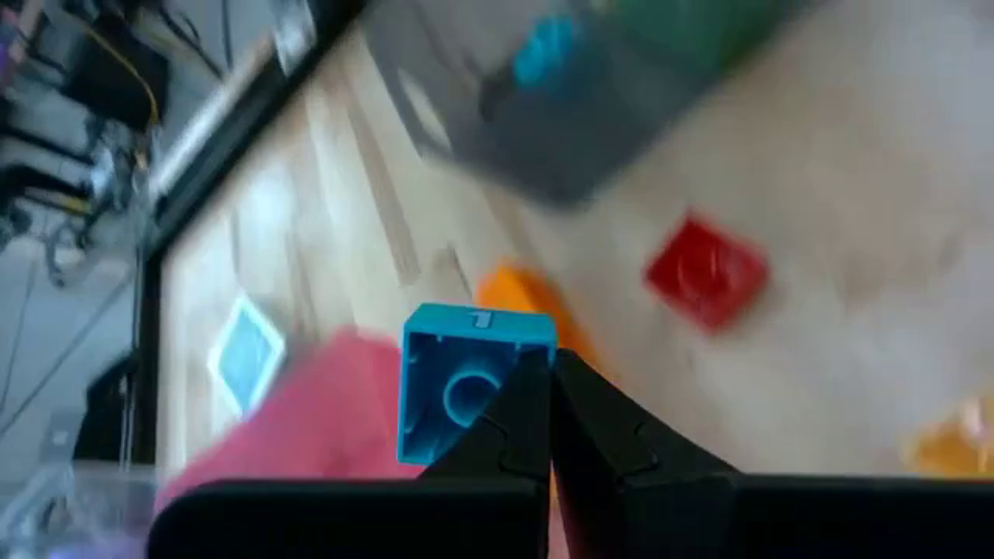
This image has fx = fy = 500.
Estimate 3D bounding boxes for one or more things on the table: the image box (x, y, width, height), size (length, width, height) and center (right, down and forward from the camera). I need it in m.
1. red plastic block: [646, 214, 123, 118], [0.032, 0.031, 0.021], [0.078, 0.000, 0.184] m

